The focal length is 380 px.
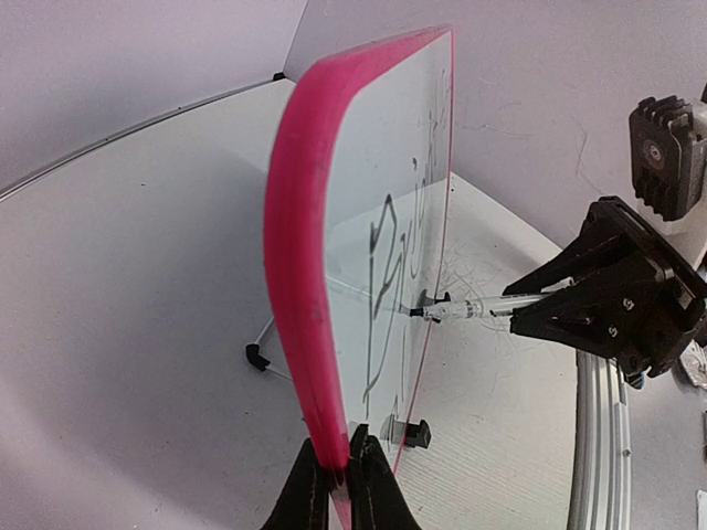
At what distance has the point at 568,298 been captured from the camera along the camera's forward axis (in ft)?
0.529

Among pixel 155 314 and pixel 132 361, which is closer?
pixel 132 361

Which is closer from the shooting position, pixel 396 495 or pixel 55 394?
pixel 396 495

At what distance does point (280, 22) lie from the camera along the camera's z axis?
64.2cm

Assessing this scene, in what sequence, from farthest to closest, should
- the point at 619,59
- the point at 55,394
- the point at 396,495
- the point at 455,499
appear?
the point at 619,59 > the point at 455,499 > the point at 55,394 > the point at 396,495

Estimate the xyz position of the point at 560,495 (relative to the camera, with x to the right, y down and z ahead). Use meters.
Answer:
(0.235, 0.257, 0.304)

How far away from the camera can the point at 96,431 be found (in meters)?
0.214

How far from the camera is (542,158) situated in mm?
640

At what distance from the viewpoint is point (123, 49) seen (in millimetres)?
376

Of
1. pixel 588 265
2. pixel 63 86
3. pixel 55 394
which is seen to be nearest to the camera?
pixel 588 265

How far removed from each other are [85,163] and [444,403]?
492 mm

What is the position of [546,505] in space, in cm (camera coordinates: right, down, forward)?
(20.9, 25.6, 29.2)

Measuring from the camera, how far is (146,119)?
0.497 m

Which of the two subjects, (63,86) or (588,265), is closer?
(588,265)

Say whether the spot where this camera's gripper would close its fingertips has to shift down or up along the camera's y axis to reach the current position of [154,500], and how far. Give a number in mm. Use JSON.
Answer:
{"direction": "down", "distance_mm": 116}

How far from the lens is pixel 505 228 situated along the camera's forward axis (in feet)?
2.091

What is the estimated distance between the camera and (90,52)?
0.333 meters

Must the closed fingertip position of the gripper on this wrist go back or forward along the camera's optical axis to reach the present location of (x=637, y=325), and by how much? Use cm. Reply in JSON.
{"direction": "forward", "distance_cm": 6.9}

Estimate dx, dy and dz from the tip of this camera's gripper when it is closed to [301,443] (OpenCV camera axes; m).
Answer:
(-0.034, 0.095, 0.178)

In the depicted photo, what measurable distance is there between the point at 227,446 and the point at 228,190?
0.297 metres

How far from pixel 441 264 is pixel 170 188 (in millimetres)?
356

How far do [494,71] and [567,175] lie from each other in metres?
0.244

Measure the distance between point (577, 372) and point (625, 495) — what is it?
0.191 metres

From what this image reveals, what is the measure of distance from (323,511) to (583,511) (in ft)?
1.344

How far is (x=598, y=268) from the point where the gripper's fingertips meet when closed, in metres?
0.170

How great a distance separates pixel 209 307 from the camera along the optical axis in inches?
12.76

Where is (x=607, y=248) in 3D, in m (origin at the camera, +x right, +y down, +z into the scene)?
(0.144, -0.005, 0.171)
